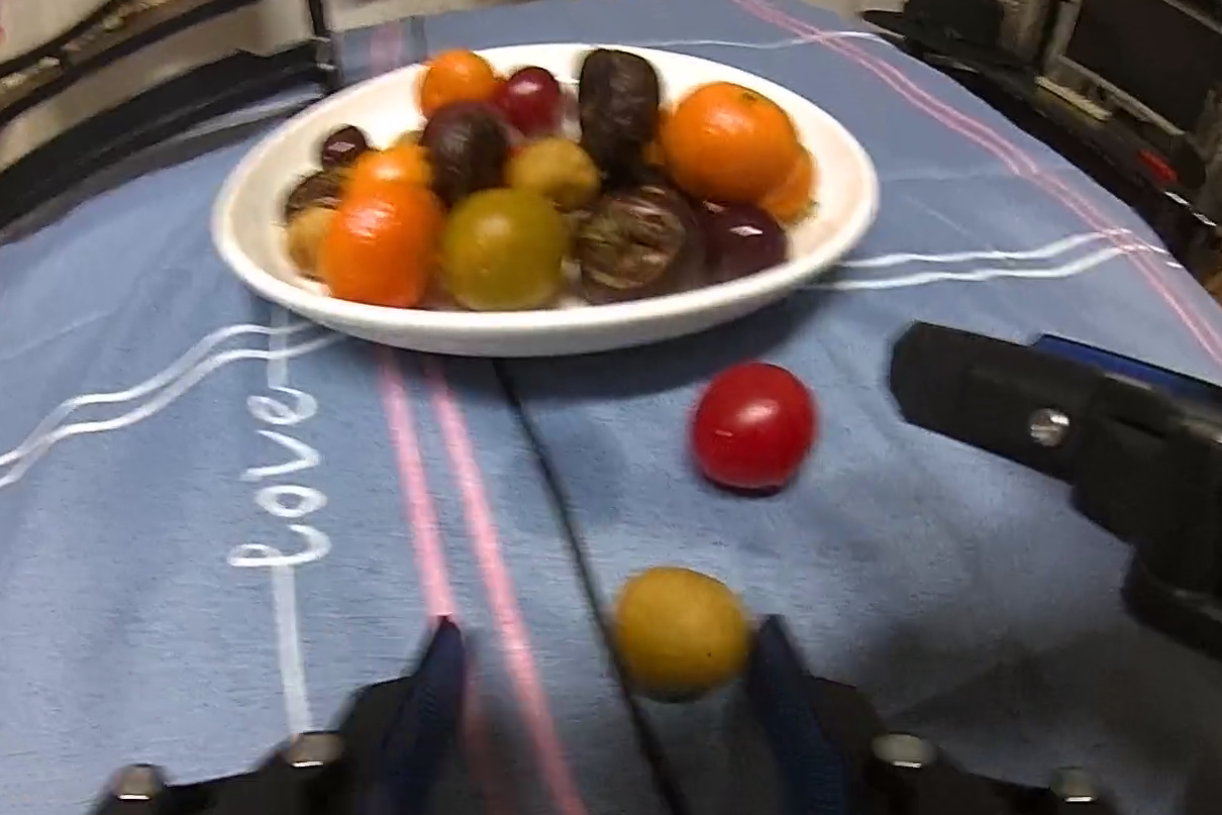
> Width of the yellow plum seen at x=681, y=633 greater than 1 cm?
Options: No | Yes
Yes
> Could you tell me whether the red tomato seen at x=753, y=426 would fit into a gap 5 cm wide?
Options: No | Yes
Yes
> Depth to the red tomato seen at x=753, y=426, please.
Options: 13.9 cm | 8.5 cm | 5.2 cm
13.9 cm
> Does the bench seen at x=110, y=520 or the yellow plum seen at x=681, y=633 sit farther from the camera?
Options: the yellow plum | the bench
the bench
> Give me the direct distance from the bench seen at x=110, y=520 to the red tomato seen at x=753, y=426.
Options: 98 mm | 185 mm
185 mm
